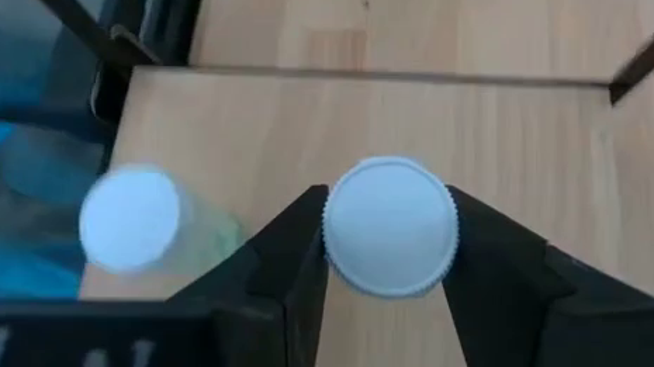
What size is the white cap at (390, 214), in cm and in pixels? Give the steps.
Real size ≈ 2.7 cm
Edges: (390, 156), (390, 297)
Size in the image = 297 - 156 = 141 px
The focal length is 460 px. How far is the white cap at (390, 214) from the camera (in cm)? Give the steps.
Distance = focal length * real size / size in the image = 460 * 2.7 / 141 = 8.8 cm
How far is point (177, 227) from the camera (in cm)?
11.2
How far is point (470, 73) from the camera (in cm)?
23.4
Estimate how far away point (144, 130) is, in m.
0.19
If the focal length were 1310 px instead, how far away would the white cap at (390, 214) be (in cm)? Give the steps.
Distance = focal length * real size / size in the image = 1310 * 2.7 / 141 = 25.1 cm
